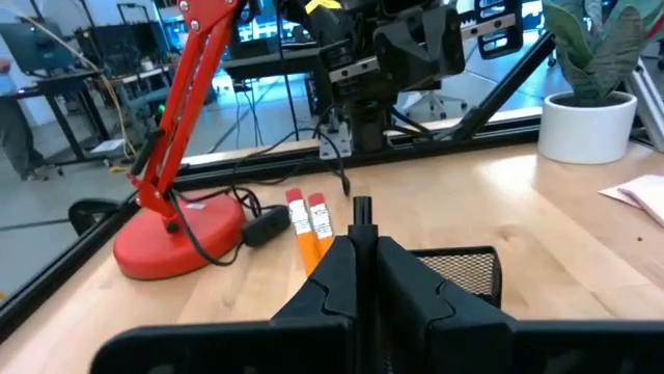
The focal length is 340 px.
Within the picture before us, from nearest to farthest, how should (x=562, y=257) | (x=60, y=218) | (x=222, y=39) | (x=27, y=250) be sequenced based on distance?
(x=222, y=39), (x=562, y=257), (x=27, y=250), (x=60, y=218)

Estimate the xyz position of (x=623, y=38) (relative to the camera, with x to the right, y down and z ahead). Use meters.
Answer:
(0.314, -0.165, 0.362)

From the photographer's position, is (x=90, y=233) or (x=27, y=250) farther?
(x=27, y=250)

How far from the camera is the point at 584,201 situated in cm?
35.0

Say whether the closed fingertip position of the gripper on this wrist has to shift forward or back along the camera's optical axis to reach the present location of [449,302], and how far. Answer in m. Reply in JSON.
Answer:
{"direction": "back", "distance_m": 0.046}

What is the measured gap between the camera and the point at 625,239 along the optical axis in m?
0.291

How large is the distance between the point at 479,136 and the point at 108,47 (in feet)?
14.260

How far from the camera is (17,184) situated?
341.2 cm

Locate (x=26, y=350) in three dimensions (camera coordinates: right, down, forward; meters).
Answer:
(-0.256, 0.133, 0.278)

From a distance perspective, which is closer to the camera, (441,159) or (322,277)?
(322,277)

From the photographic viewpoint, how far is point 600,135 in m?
0.402

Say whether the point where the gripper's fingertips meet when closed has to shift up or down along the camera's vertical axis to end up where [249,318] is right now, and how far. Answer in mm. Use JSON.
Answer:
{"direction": "down", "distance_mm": 85}

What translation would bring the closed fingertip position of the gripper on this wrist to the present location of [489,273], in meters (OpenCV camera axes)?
(0.098, 0.039, 0.124)

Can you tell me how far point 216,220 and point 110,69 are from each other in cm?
415.7

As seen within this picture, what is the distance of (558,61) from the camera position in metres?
0.433

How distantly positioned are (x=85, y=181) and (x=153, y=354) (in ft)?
12.952

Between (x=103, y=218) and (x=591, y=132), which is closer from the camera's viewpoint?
(x=591, y=132)

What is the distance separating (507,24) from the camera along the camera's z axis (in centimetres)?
29.3

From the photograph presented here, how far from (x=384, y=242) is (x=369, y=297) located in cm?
1.6

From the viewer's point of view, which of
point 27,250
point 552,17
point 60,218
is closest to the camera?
point 552,17

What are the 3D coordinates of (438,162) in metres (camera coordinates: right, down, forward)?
(0.151, -0.041, 0.490)

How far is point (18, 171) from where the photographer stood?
11.589 ft

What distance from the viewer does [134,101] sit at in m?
3.731

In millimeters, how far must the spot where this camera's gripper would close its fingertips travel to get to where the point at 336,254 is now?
21

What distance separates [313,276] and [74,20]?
5.138m

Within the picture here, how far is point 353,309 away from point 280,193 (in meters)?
0.420

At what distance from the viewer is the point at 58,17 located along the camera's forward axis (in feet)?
12.128
